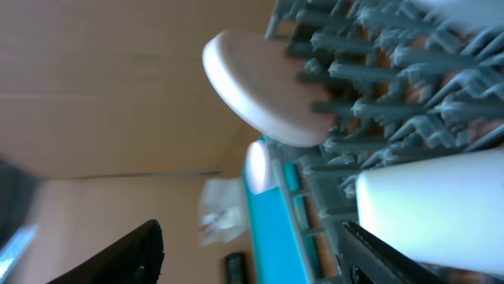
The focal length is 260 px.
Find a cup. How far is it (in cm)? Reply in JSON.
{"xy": [433, 213], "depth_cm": 14.9}
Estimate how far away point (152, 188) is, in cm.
118.7
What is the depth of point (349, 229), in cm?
8.6
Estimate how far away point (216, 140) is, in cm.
92.7
